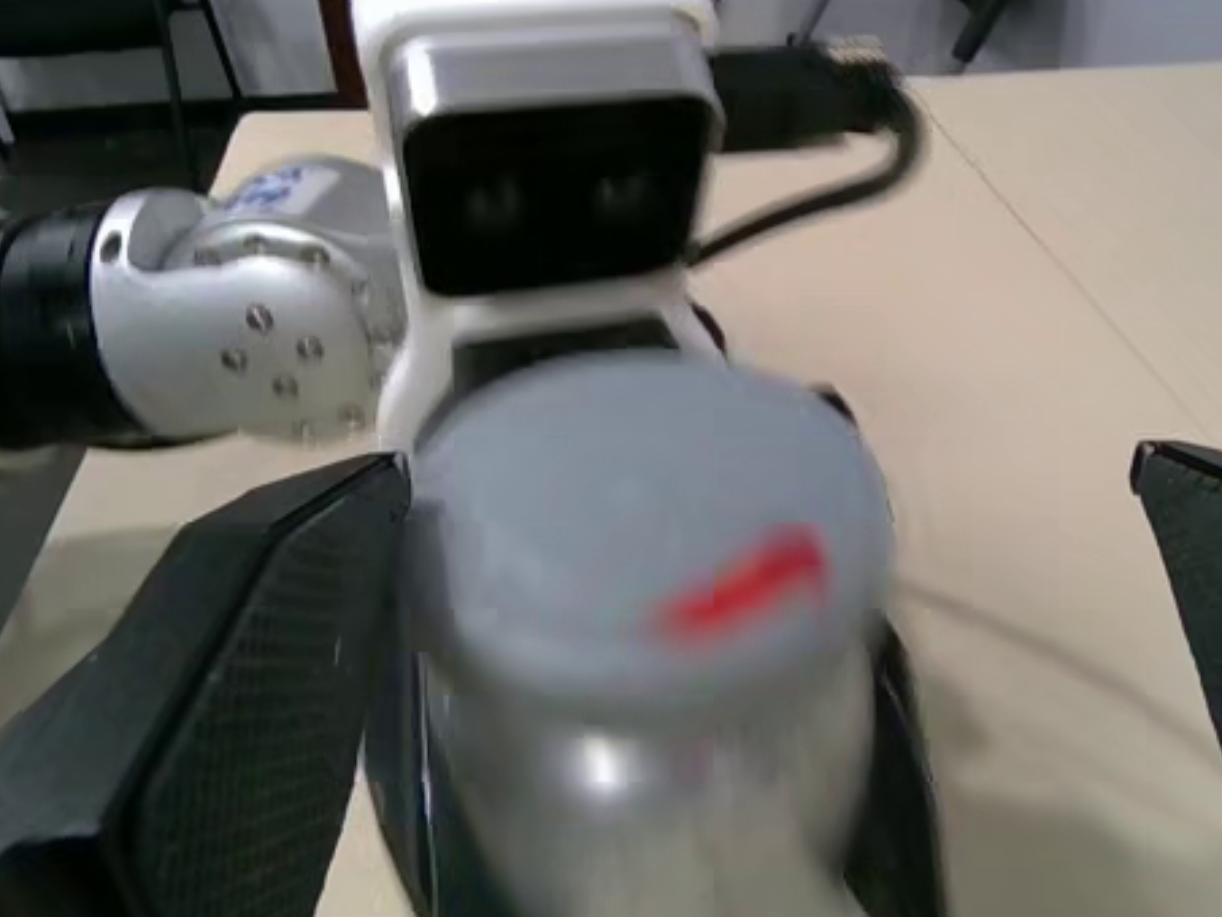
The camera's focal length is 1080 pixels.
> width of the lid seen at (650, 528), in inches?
Something like 1.8 inches.
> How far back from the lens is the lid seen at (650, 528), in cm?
Around 9.5 centimeters.
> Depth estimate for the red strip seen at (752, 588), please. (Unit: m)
About 0.089 meters from the camera.
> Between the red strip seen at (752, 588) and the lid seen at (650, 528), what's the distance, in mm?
approx 12 millimeters
